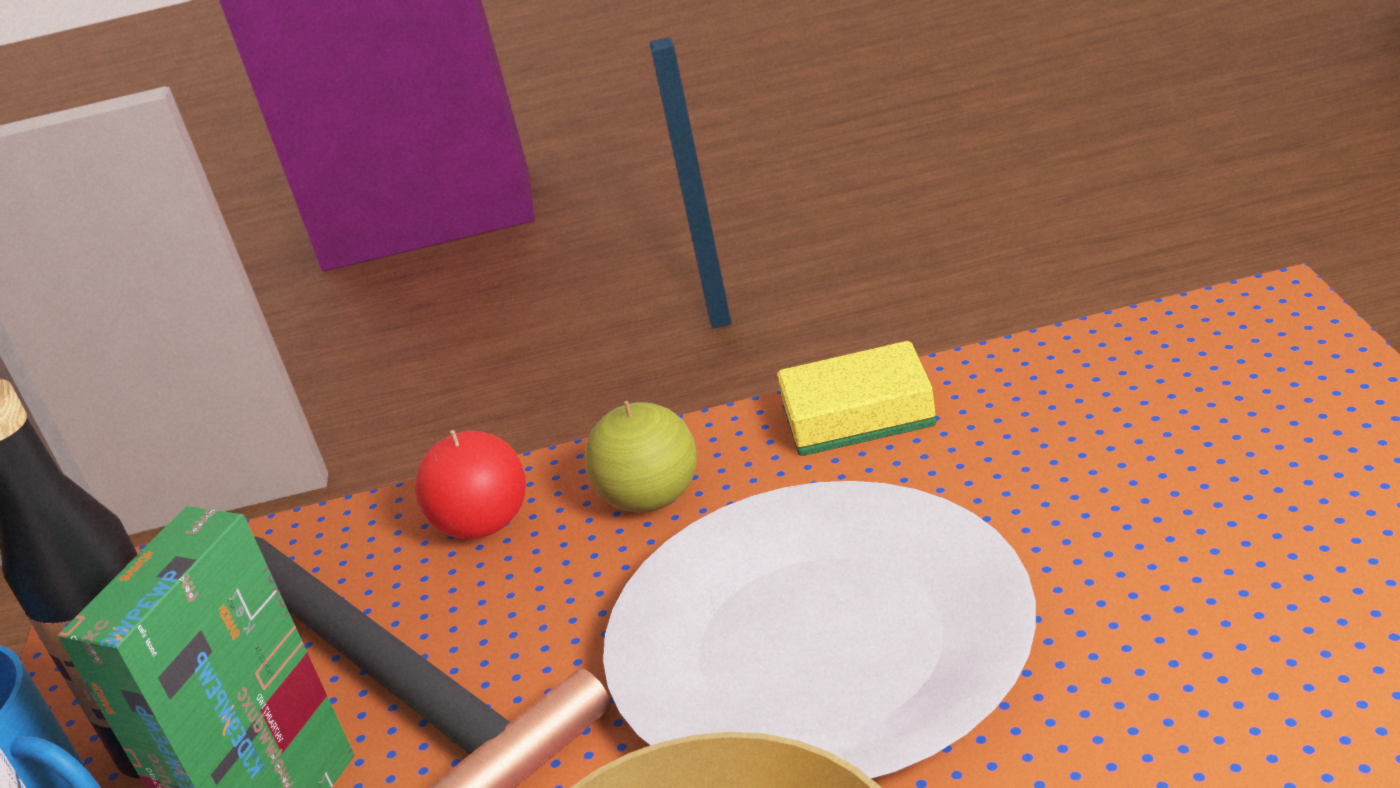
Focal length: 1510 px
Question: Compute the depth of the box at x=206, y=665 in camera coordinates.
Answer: The box at x=206, y=665 appears at a camera distance of 687 mm.

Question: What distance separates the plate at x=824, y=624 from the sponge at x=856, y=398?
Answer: The distance from the plate at x=824, y=624 to the sponge at x=856, y=398 is 170 mm.

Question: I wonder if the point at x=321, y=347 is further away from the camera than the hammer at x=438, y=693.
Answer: Yep.

